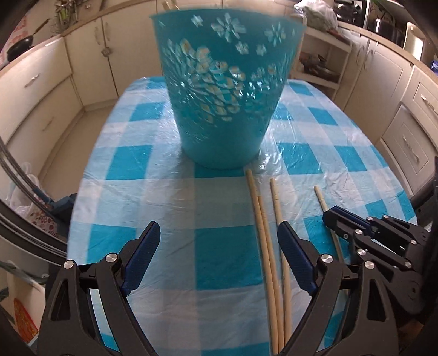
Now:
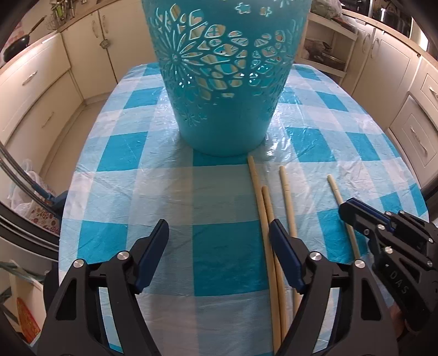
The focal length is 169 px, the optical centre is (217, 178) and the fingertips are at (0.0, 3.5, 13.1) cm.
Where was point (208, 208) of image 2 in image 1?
[209, 214]
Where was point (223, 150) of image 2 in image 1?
[222, 164]
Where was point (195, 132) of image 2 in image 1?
[197, 148]
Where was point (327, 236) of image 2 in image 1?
[313, 239]
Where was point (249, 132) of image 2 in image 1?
[244, 149]
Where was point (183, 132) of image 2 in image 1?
[185, 147]
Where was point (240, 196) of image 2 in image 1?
[237, 204]
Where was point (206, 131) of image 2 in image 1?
[207, 148]
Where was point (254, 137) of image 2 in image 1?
[249, 153]
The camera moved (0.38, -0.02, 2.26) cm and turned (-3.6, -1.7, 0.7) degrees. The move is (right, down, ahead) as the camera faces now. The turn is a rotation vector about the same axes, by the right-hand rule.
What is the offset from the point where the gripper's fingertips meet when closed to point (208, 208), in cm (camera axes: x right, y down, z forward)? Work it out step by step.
Match in image 1: (209, 214)
Lens distortion: small
Corrected for the turn = (209, 214) rotated by (3.6, 1.7, -0.7) degrees = (214, 203)
Disparity in x = 214 − 208 = 6 px, too small to triangulate
Depth ≈ 13.6 cm
Right of the camera = (x − centre x) × depth ÷ focal length = (208 − 217) × 13.6 ÷ 169 = -0.7 cm
Down from the camera = (y − centre y) × depth ÷ focal length = (208 − 178) × 13.6 ÷ 169 = 2.4 cm
From the fingertips = (right, down, depth) − fingertips = (-0.7, 2.4, 13.6) − (0.0, 3.5, 13.1) = (-0.7, -1.1, 0.5) cm
Between the fingers? maybe
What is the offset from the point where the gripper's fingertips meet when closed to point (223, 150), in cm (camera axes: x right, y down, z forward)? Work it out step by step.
Match in image 1: (222, 164)
Lens distortion: small
Corrected for the turn = (222, 164) rotated by (3.6, 1.7, -0.7) degrees = (227, 153)
Disparity in x = 227 − 223 = 4 px, too small to triangulate
Depth ≈ 15.6 cm
Right of the camera = (x − centre x) × depth ÷ focal length = (223 − 217) × 15.6 ÷ 169 = 0.6 cm
Down from the camera = (y − centre y) × depth ÷ focal length = (150 − 178) × 15.6 ÷ 169 = -2.6 cm
From the fingertips = (right, down, depth) − fingertips = (0.6, -2.6, 15.6) − (0.0, 3.5, 13.1) = (0.6, -6.1, 2.5) cm
Between the fingers? no
